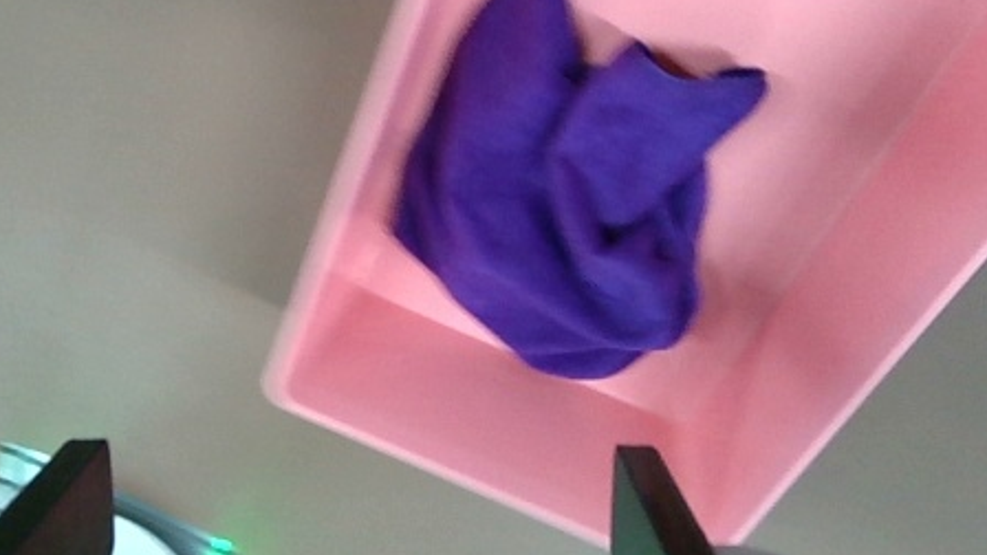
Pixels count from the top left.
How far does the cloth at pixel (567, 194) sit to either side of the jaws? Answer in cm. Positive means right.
+8.2
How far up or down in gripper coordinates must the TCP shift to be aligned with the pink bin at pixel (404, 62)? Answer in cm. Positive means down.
-7.5
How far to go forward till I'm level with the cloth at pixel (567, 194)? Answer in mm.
259
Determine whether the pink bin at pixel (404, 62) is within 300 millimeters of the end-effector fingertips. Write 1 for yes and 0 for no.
1
